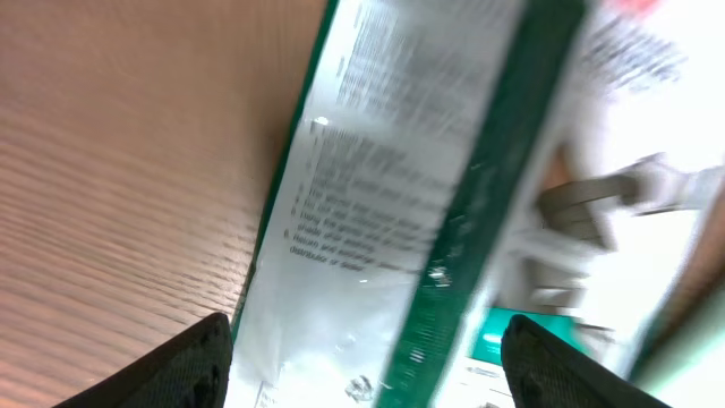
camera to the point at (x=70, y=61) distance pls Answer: Maybe 12.3 centimeters.
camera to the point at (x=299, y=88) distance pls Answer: Maybe 12.5 centimeters.
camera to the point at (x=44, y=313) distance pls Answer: Maybe 13.3 centimeters.
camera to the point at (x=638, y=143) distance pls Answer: Maybe 11.6 centimeters.
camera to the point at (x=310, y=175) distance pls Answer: Maybe 11.2 centimeters.
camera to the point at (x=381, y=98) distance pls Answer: Maybe 11.0 centimeters.
